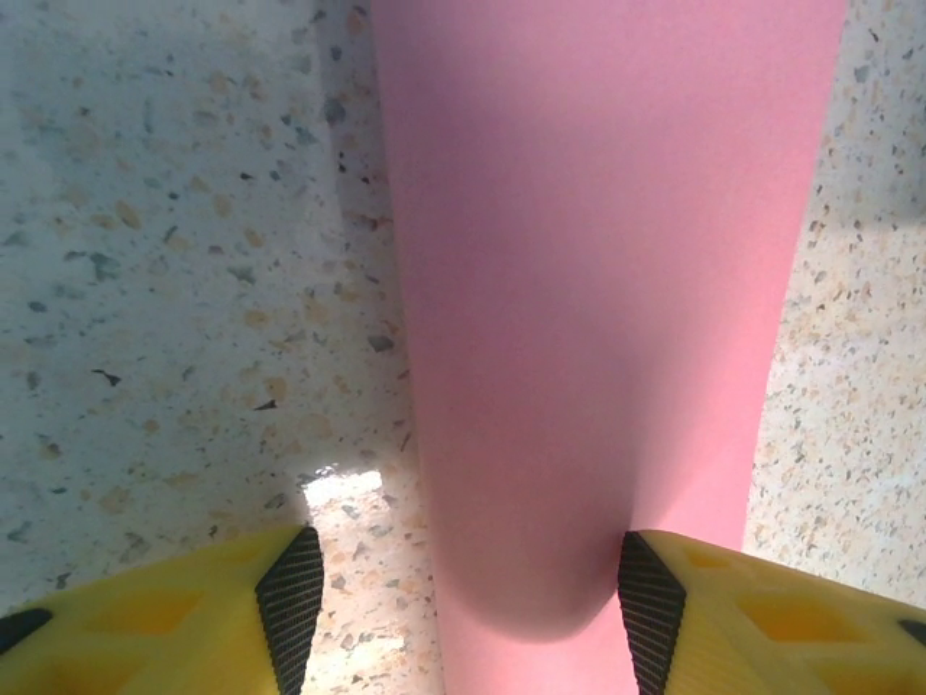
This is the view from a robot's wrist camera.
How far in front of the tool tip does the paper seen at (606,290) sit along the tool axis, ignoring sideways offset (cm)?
2.5 cm from the fingertips.

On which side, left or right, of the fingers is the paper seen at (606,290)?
That's right.

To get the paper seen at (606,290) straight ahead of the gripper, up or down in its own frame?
It's up in the gripper's frame.

